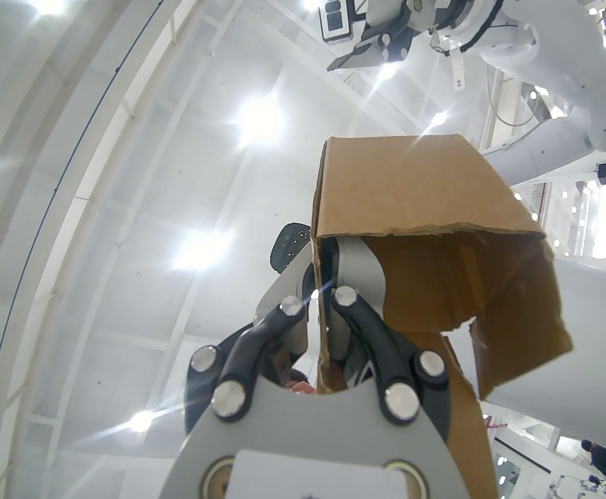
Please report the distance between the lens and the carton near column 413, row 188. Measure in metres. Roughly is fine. 0.10
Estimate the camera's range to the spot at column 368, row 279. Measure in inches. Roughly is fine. 4
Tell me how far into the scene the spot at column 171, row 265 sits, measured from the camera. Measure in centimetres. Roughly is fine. 374
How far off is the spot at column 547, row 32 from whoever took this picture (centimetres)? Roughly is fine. 20
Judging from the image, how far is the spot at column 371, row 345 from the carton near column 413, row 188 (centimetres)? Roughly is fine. 7
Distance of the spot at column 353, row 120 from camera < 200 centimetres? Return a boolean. false
